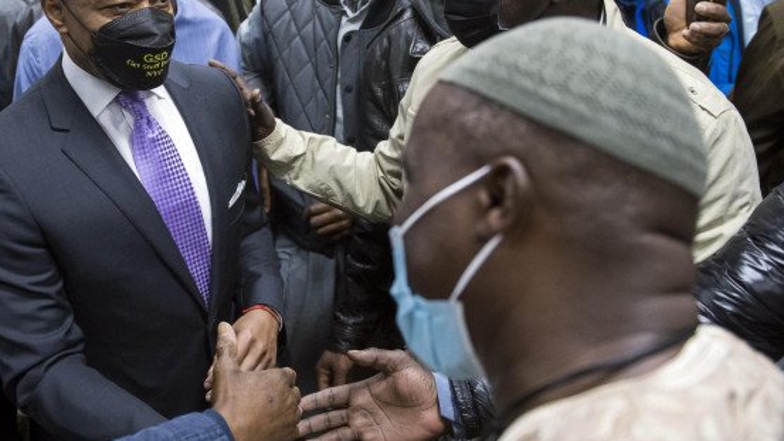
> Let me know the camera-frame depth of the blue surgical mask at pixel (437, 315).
35.6 in.
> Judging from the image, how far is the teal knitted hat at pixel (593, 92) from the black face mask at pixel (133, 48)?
25.3 in.
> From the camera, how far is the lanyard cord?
31.2 in.
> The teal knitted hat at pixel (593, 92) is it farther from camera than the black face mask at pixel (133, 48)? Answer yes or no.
No.
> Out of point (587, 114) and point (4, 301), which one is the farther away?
Point (4, 301).
